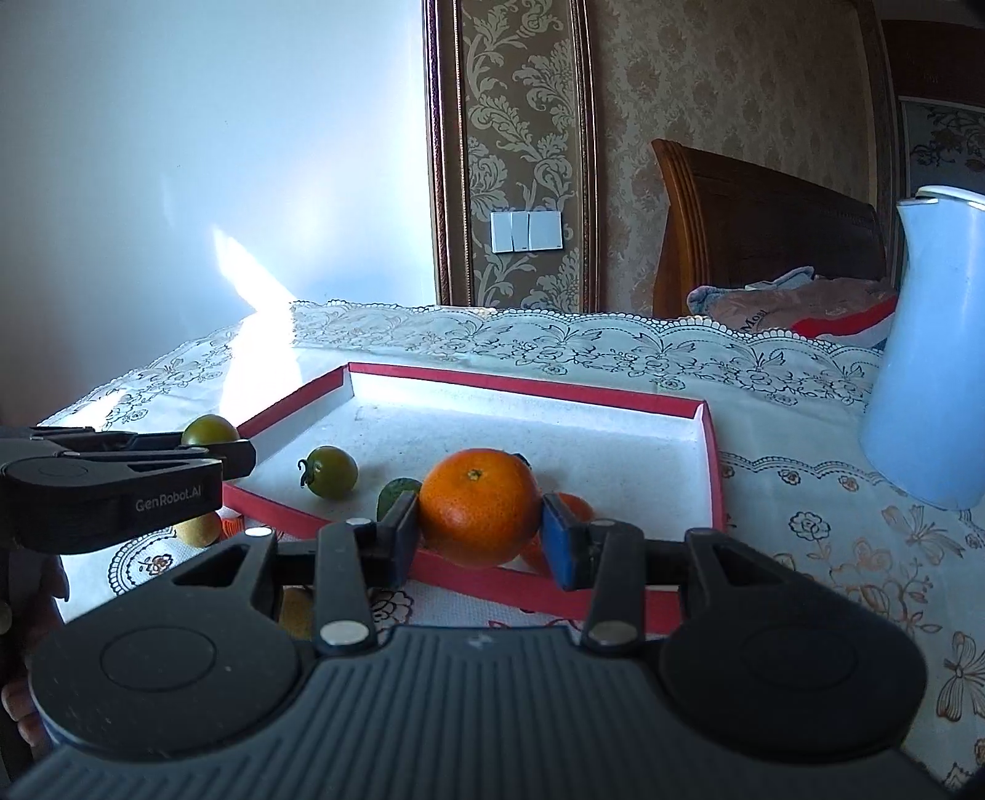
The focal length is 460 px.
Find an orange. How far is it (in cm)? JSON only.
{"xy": [480, 498], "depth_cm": 12.7}
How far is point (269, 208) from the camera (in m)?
0.828
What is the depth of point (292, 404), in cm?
36.1
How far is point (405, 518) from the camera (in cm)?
11.6
